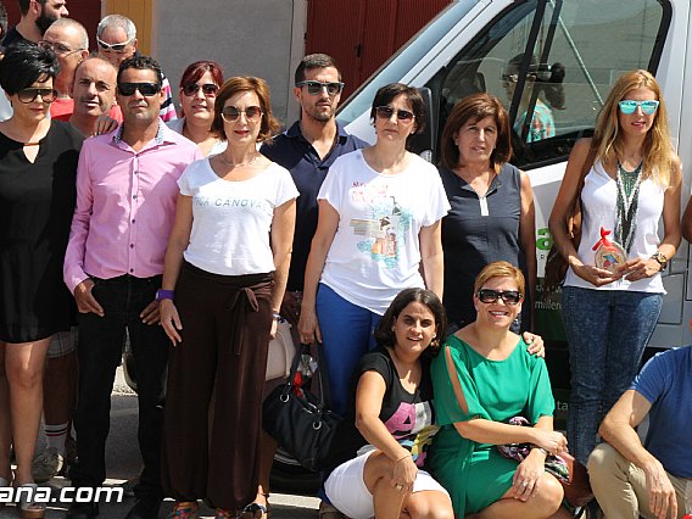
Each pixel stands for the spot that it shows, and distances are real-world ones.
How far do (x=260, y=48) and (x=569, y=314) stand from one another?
25.5ft

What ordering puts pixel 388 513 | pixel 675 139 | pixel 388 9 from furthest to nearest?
pixel 388 9 → pixel 675 139 → pixel 388 513

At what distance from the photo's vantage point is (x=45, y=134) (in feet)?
16.9

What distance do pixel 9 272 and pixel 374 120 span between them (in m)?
1.62

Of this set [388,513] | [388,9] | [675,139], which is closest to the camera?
[388,513]

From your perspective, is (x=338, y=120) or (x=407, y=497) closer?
(x=407, y=497)

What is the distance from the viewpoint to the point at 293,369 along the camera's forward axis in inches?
206

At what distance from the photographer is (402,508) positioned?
479 cm

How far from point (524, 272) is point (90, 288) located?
6.00 feet

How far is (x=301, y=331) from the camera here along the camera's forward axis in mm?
5174

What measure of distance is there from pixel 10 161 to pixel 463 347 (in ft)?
6.48

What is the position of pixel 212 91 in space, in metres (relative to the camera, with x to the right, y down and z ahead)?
(-0.60, -0.75, 5.64)

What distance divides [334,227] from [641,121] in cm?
136

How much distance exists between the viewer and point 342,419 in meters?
5.11

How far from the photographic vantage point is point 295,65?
12.6 m

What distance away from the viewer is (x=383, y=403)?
4.94 metres

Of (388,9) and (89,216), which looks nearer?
(89,216)

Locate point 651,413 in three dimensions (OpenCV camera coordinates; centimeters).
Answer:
(122, 62, 503)

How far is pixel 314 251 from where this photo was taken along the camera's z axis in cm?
511

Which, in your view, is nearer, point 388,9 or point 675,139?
point 675,139

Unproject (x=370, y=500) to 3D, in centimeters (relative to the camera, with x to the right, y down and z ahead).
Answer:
(10, 94, 488)

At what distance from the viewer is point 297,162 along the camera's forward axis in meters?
5.29

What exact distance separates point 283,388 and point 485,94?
1.53 m
